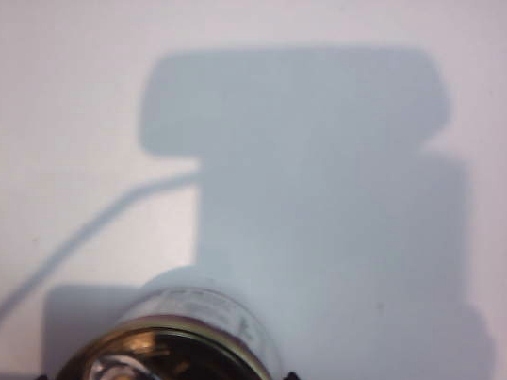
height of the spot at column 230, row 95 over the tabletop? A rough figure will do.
0 centimetres.
